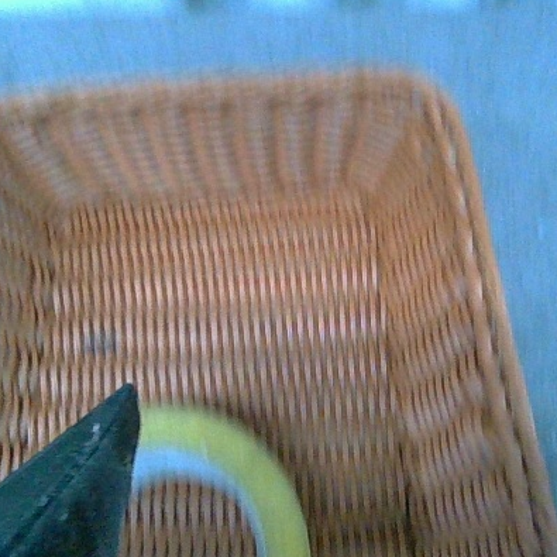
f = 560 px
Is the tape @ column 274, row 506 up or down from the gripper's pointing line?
Down
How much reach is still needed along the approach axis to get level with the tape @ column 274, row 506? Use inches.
1.8 inches
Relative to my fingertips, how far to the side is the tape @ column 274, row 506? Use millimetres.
Left: 17 millimetres
